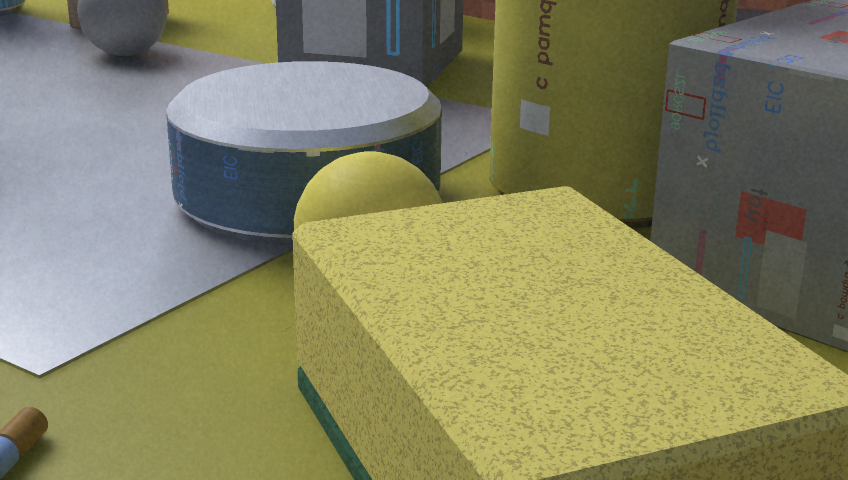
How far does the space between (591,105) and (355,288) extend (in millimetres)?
141

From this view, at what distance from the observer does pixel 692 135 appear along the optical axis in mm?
298

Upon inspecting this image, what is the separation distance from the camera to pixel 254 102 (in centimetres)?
35.1

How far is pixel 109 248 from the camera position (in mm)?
336

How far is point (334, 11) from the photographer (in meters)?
0.48

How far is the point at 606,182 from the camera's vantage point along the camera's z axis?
34.7 centimetres

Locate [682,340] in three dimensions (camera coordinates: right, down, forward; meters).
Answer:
(0.045, 0.018, 0.204)

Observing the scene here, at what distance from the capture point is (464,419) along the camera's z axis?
0.18 meters

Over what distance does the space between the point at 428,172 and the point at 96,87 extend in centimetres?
20.1

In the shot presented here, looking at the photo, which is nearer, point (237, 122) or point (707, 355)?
point (707, 355)

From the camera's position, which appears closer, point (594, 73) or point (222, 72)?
point (594, 73)

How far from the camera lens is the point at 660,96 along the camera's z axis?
13.27 inches

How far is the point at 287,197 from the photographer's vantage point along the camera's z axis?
33.0 centimetres

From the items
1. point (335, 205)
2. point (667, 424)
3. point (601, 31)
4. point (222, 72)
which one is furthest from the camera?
point (222, 72)

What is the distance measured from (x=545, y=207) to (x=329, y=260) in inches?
2.17

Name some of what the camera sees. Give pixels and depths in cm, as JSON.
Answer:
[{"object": "can", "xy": [287, 137], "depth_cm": 32.5}]

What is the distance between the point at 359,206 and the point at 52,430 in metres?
0.09

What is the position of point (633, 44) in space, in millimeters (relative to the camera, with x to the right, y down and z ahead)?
(59, -55, 330)
